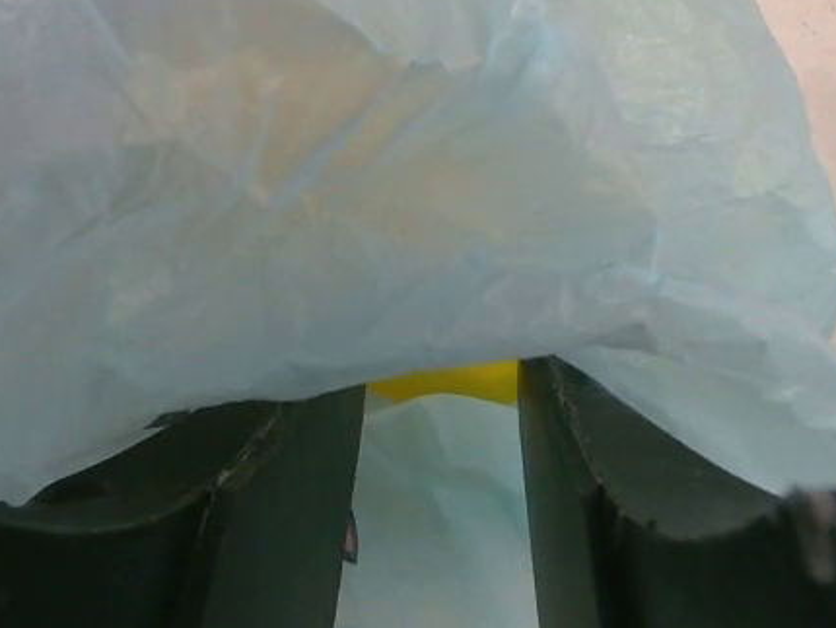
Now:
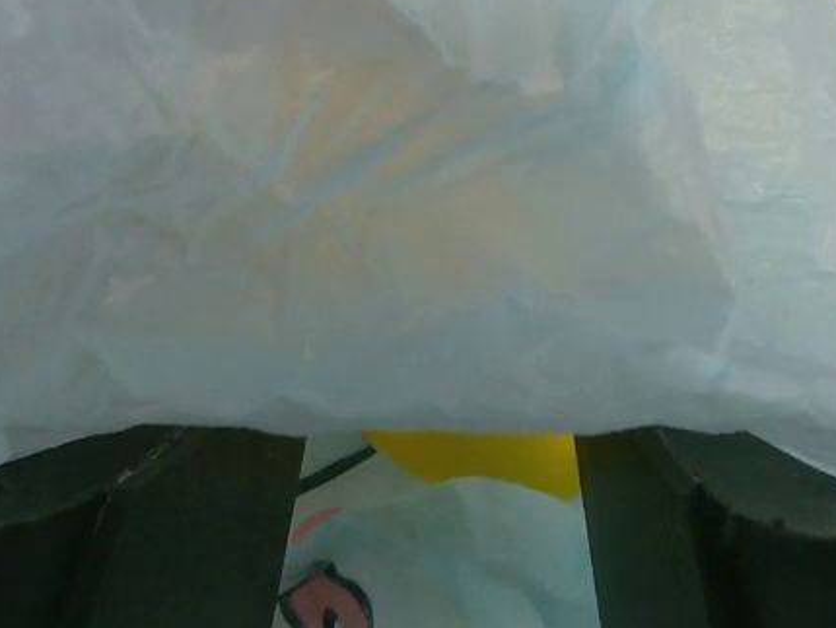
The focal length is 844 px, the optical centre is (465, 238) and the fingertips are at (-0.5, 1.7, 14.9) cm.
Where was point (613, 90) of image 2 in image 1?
[524, 61]
